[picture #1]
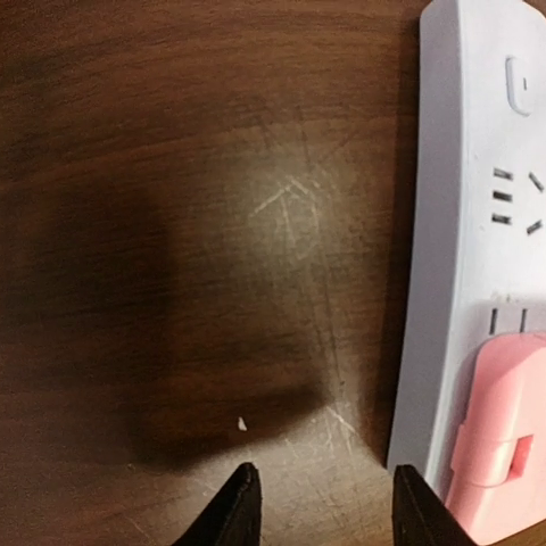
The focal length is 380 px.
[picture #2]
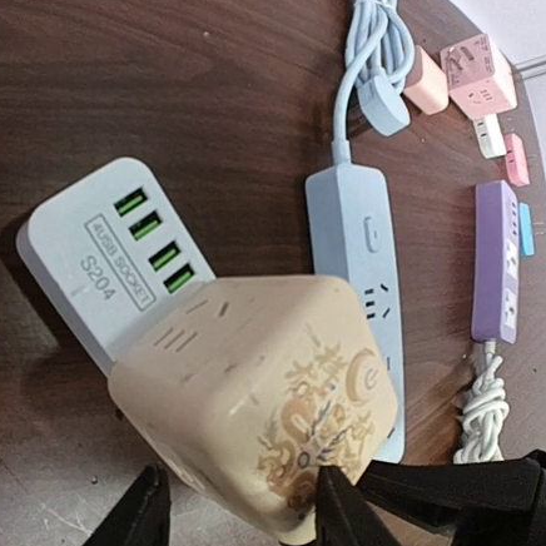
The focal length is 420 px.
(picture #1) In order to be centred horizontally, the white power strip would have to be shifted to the left.
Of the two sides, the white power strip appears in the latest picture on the left.
